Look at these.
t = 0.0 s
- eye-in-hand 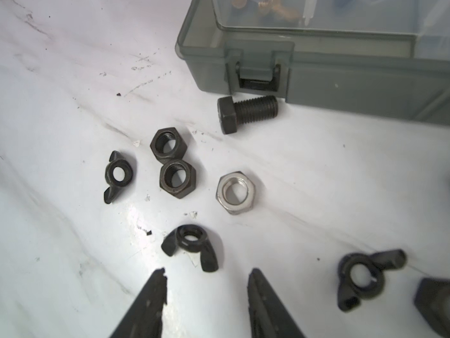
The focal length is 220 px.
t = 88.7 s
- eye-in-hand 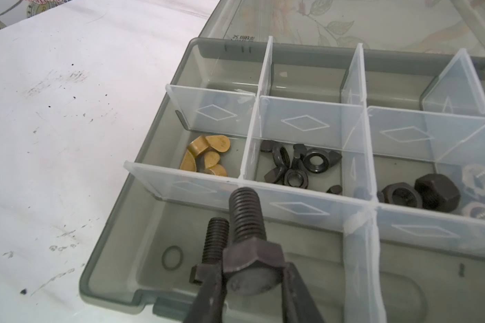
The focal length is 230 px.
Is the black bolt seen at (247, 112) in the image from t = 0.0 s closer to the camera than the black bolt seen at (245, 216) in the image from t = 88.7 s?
Nope
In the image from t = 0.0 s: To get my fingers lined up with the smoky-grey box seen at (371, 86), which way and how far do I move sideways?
Right 92 mm
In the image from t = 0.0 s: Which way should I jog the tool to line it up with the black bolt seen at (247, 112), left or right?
Right
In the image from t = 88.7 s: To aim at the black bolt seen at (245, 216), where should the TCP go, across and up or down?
Left 1 mm; up 14 mm
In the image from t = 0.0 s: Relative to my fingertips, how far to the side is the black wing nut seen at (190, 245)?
Left 7 mm
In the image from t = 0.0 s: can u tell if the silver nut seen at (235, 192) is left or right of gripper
Right
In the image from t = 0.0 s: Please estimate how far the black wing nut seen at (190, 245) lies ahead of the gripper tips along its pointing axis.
About 32 mm
